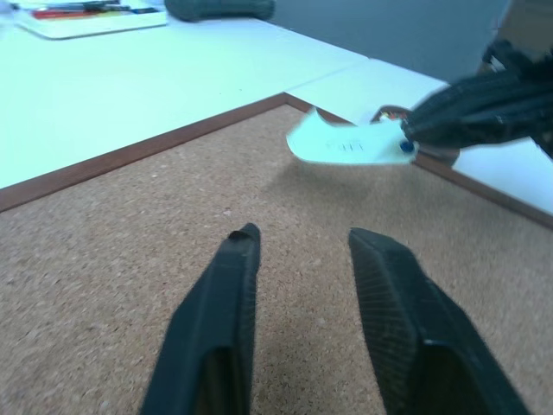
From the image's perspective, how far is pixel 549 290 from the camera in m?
0.20

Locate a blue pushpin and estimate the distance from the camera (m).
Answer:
(406, 147), 0.169 m

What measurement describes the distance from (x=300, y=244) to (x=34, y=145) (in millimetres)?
208

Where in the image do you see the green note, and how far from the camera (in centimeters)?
(341, 143), 19.9 centimeters

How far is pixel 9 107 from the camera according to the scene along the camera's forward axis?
0.920 ft

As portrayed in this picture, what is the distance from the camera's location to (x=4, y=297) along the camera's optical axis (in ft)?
0.47

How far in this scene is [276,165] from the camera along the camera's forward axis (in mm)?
252

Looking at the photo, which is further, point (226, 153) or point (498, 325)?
point (226, 153)

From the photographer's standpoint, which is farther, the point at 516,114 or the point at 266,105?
the point at 266,105

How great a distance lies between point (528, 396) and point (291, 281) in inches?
4.46

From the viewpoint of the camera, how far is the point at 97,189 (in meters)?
0.20

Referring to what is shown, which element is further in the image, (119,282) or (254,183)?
(254,183)

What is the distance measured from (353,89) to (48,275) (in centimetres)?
38.8

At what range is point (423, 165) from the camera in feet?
0.93

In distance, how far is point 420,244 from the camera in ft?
0.69

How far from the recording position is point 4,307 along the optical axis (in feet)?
0.46

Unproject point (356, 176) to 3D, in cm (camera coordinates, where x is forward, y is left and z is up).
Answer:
(25.6, -6.0, 2.5)

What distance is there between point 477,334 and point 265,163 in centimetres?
20.4

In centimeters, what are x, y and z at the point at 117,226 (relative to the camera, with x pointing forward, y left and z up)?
(18.4, 8.6, -0.8)
